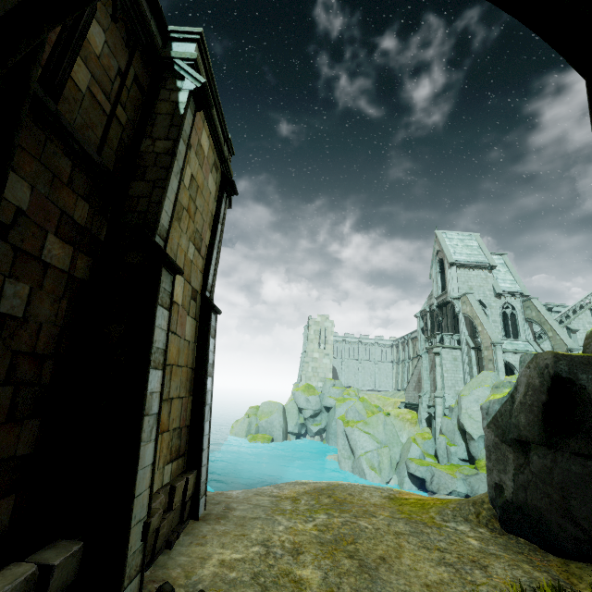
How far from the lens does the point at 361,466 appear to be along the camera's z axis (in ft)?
95.5

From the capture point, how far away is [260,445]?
139 ft

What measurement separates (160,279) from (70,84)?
368 cm

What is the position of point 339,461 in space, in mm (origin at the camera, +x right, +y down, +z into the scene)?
(4691, 18007, 32281)

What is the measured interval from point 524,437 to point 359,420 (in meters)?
26.6

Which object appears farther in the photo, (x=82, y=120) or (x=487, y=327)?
(x=487, y=327)

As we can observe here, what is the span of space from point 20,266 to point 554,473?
11.7 m

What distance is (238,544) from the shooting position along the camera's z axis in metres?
6.78

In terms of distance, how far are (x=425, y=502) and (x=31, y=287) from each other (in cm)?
1278

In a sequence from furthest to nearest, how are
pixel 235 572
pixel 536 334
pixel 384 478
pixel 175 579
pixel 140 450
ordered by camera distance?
pixel 536 334 → pixel 384 478 → pixel 235 572 → pixel 175 579 → pixel 140 450

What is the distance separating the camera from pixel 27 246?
4.36 m

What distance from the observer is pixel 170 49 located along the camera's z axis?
306 inches

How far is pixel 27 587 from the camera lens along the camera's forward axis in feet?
11.8

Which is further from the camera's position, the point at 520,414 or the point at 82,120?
the point at 520,414

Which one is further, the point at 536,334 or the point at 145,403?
the point at 536,334

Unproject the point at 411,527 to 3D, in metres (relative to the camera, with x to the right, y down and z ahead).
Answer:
(3.29, 6.61, 8.45)

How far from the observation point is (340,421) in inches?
1329

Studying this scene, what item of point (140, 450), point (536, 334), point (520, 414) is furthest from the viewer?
point (536, 334)

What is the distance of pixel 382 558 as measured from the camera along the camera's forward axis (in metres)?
6.92

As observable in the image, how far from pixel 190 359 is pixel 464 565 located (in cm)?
828

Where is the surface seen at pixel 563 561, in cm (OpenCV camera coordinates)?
(648, 643, 716)

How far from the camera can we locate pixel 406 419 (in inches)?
1325

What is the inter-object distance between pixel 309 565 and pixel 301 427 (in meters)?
45.2
